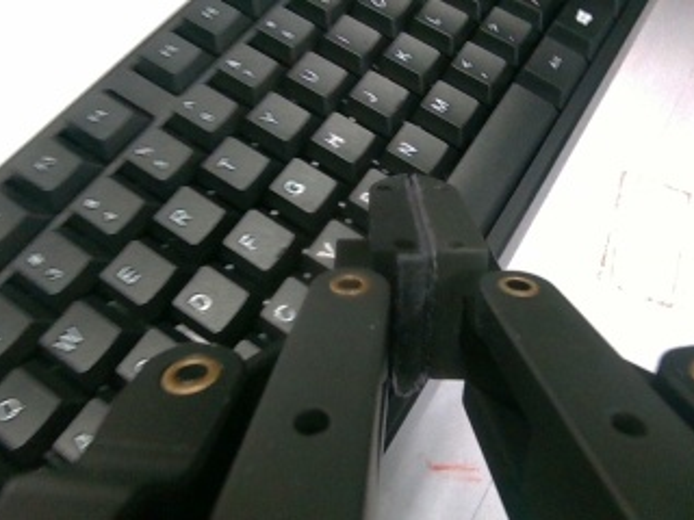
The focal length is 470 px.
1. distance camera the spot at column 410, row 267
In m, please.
0.082 m
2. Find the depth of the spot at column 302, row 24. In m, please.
0.147 m
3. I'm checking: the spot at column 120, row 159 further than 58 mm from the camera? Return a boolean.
true
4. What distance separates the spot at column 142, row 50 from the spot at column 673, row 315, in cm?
17.7 cm
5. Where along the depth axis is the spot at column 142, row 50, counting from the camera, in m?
0.144 m
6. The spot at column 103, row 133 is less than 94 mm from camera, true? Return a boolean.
false
